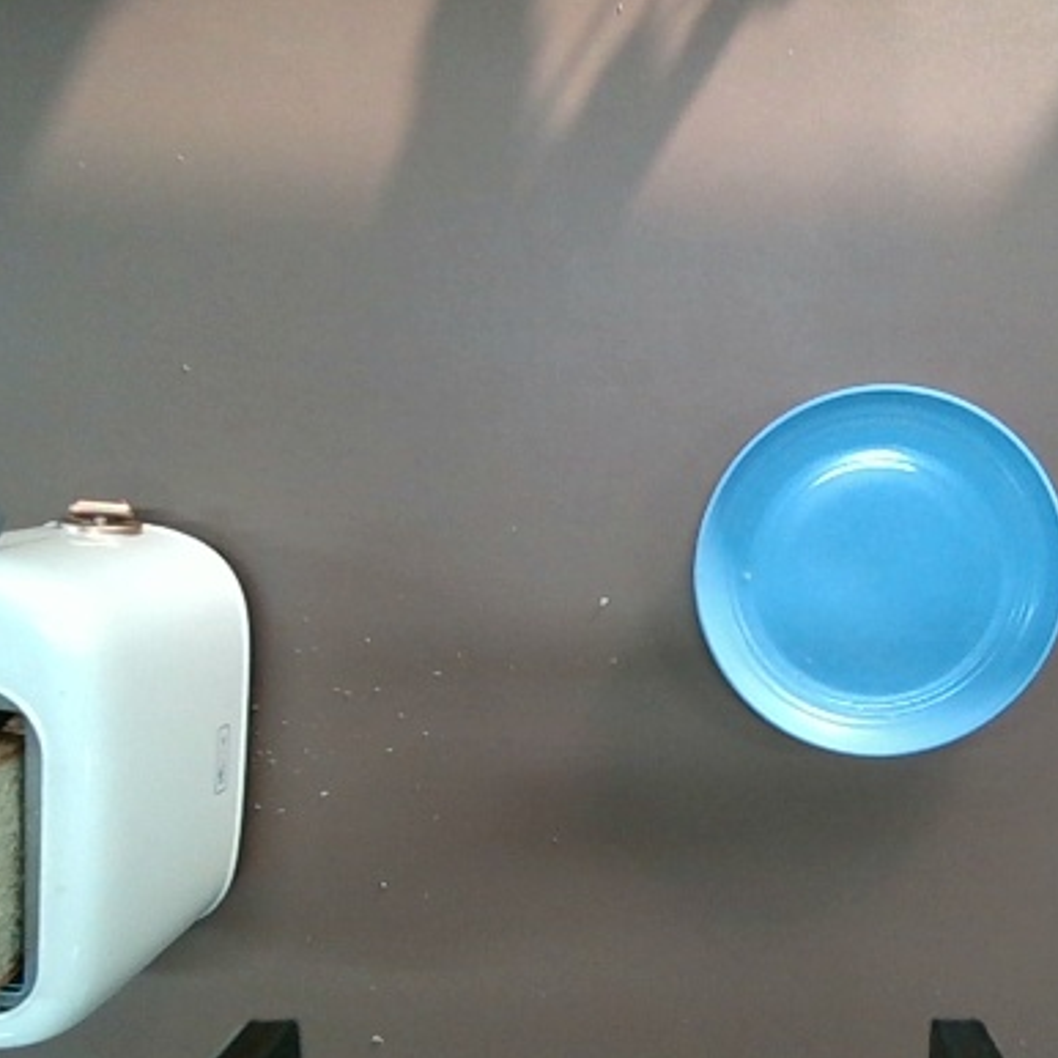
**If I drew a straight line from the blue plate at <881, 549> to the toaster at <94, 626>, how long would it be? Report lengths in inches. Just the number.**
15

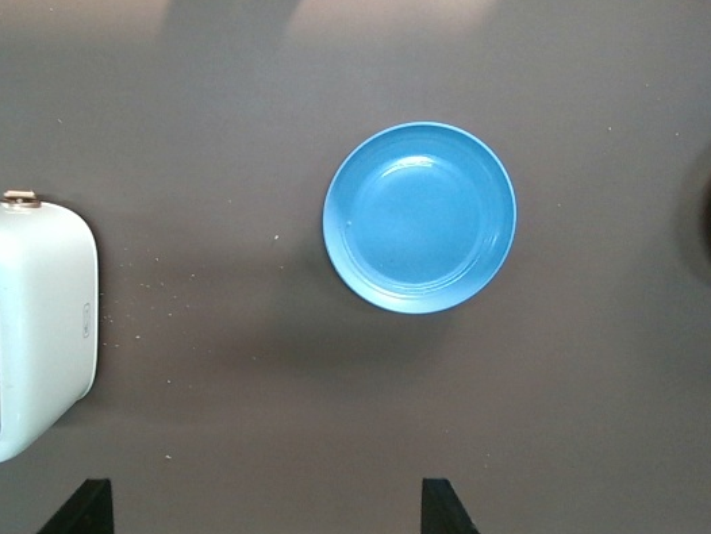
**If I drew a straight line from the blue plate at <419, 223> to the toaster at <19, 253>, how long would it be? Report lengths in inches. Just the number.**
15

